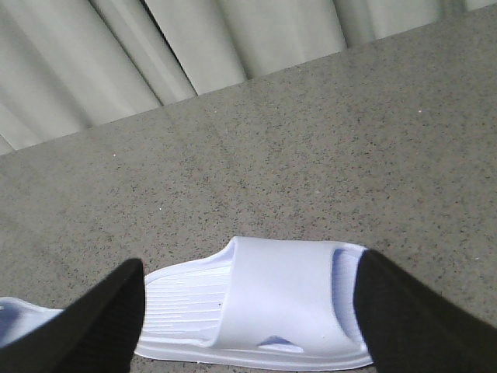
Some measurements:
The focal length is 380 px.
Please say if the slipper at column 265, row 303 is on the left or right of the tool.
Right

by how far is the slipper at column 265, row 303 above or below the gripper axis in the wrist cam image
Down by 10.4 cm

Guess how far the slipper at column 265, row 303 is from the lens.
Around 26.6 cm

